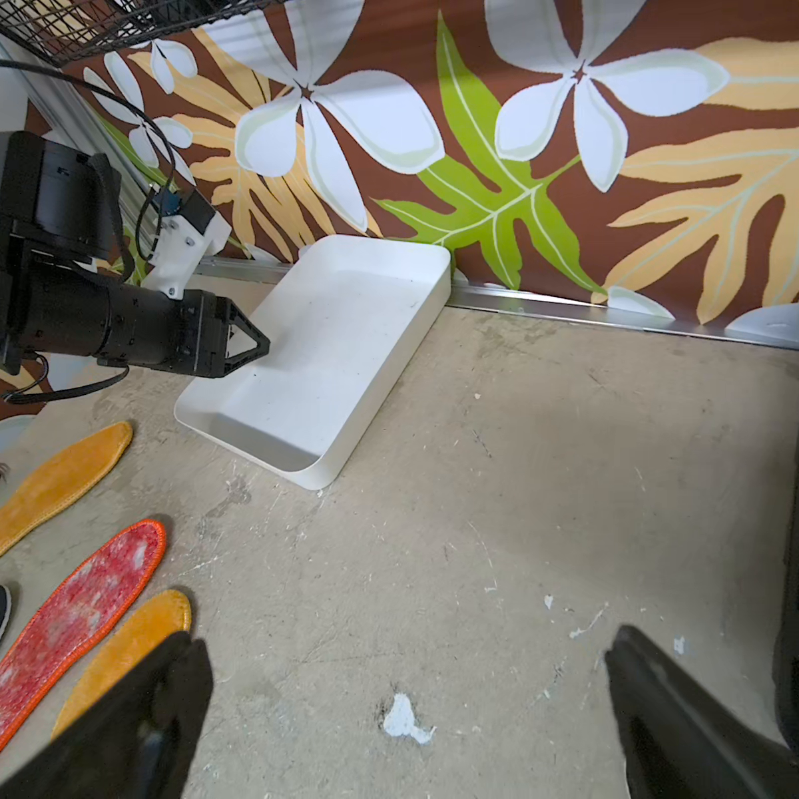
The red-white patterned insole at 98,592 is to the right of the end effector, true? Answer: no
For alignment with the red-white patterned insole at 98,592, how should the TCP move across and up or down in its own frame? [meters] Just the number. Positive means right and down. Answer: [-0.253, 0.213]
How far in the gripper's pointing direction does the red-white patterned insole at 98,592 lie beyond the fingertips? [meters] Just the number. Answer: 0.202
